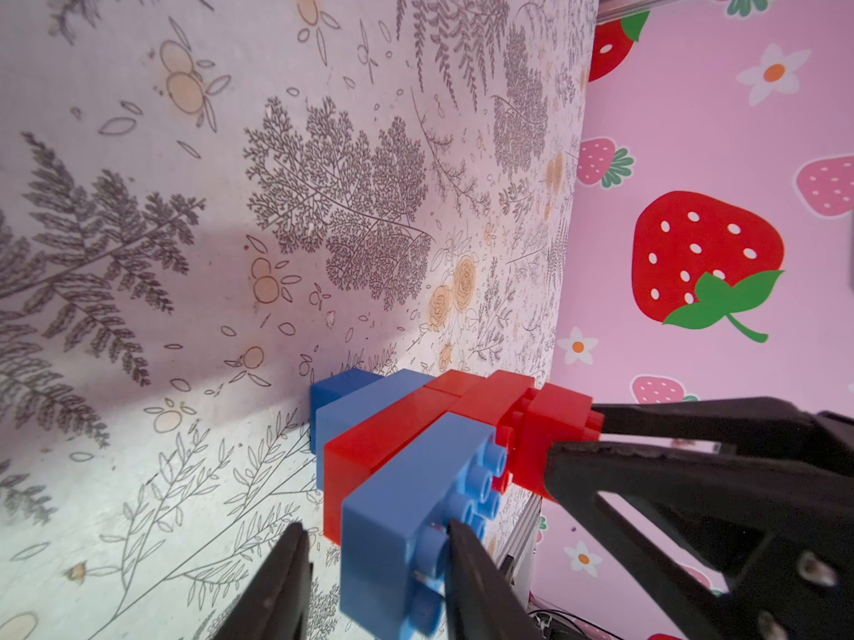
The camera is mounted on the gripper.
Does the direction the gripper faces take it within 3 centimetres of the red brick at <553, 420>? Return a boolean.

false

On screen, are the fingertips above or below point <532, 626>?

above

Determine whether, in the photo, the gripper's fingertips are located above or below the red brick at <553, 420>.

below

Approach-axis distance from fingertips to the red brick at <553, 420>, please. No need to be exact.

4 centimetres

